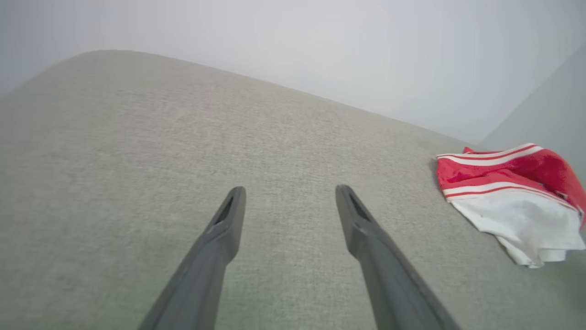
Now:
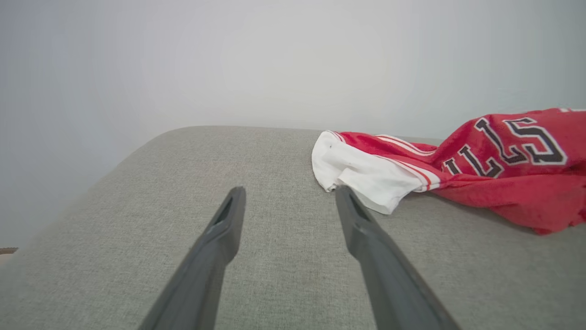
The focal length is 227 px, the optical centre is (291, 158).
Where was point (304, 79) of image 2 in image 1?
[274, 23]
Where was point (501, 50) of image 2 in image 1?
[459, 44]
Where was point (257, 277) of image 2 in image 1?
hidden
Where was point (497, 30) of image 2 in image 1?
[462, 24]
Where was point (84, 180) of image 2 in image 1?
out of view
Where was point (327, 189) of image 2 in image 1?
[294, 151]
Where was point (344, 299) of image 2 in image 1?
[309, 259]
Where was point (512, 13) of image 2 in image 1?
[478, 11]
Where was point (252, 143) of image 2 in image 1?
[209, 86]
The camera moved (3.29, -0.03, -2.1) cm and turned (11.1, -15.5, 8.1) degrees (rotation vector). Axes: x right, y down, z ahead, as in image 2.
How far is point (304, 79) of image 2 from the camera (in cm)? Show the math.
Same point in image 1: (274, 23)
Lens distortion: small
With the camera's turn undone = (274, 23) rotated by (-11.1, 15.5, -8.1) degrees = (320, 76)
Shift in x = 320 - 304 = 16 px
Pixels from centre = 320 - 291 = 29 px
Depth = (focal length × move right - pixels from centre × move ahead) / shift = (227 × 3.29 - 29 × (-2.1)) / 16 = (746.83 - (-60.9)) / 16 = 807.73 / 16 = 50.5 cm
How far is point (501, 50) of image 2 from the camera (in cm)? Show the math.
Same point in image 1: (459, 44)
Lens distortion: too large to triangulate
Depth ≈ 43.3 cm
